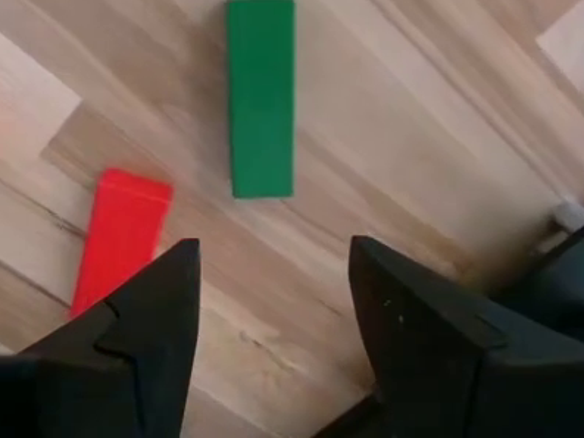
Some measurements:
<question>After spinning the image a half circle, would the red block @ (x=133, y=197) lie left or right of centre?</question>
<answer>Right</answer>
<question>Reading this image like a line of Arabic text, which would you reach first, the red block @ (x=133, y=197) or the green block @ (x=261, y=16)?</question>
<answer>The green block</answer>
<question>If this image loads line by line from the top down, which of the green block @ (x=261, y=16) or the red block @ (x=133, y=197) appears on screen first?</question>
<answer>The green block</answer>
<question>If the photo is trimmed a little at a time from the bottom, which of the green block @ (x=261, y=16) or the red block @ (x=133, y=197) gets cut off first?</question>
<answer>The red block</answer>
